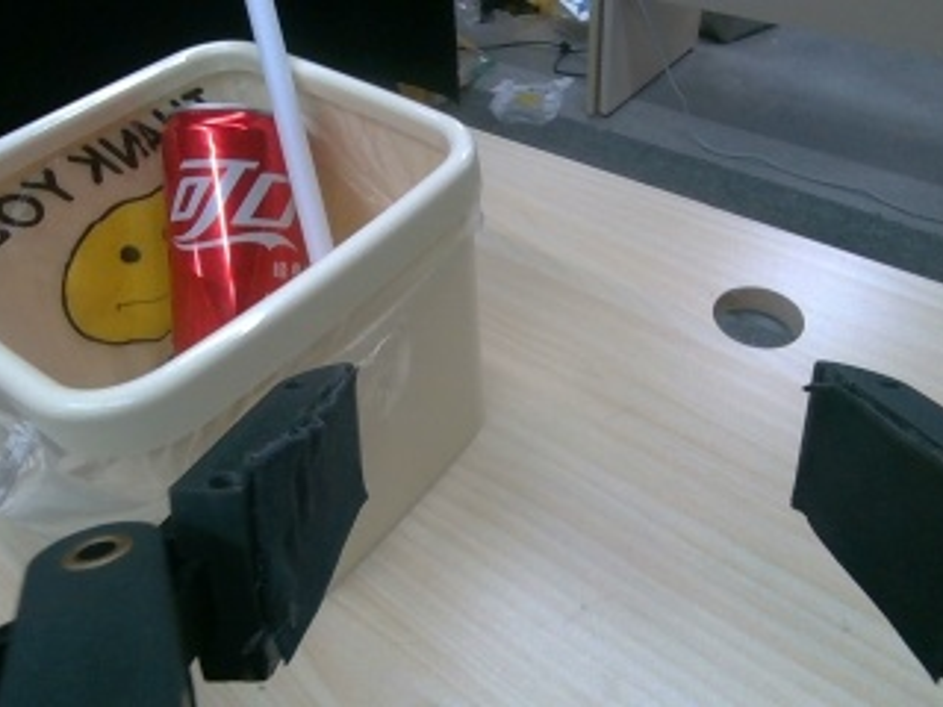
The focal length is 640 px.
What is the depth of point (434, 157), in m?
0.236
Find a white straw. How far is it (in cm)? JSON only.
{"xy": [287, 125], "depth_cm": 24.2}
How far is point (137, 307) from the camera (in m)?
0.293
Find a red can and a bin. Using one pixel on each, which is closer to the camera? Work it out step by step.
Red can: at (222, 213), depth ≈ 24.7 cm
Bin: at (399, 316), depth ≈ 20.7 cm
Compare the depths: 20.7 < 24.7
Closer: bin
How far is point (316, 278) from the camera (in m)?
0.174
